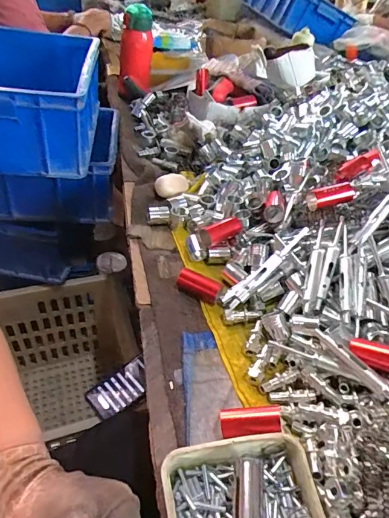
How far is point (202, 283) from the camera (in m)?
0.539
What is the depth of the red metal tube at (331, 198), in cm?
57.8
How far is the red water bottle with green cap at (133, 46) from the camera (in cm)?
96.3
